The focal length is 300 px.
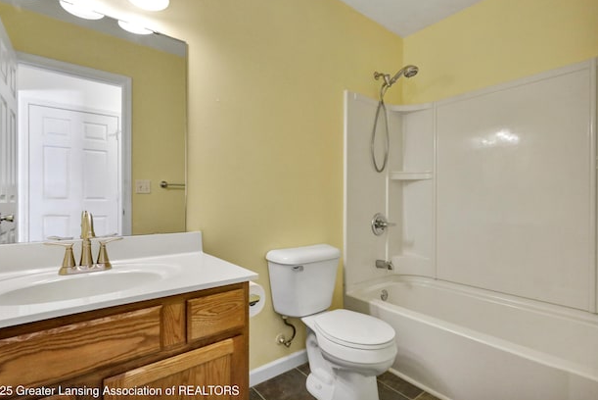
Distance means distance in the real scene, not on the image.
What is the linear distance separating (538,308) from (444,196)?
0.90 m

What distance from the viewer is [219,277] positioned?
1.00 m

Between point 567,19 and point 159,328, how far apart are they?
8.75 feet

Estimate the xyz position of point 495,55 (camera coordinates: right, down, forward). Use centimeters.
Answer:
(137, -101, 206)

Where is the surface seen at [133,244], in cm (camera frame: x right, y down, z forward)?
(-72, 19, 129)

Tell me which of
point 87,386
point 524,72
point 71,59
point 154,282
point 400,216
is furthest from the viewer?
point 400,216

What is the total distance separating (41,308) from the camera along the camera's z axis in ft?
2.33

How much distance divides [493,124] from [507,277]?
40.9 inches

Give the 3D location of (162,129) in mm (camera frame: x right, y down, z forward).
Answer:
(-649, -334, 1407)

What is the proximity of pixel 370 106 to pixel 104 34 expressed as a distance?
5.61 ft

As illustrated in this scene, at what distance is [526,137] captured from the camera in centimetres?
189

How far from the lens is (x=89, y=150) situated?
123 cm

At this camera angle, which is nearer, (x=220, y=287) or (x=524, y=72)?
(x=220, y=287)

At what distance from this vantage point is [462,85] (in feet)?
7.29

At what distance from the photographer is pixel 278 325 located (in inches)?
71.3

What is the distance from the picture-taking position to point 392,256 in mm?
2430

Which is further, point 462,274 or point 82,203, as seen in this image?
point 462,274

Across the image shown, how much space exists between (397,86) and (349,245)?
57.9 inches

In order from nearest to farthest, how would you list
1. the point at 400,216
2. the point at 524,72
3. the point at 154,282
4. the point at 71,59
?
1. the point at 154,282
2. the point at 71,59
3. the point at 524,72
4. the point at 400,216

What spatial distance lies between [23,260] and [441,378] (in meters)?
1.98

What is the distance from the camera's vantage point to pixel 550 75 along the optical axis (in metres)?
1.79

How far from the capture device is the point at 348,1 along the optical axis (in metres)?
2.10
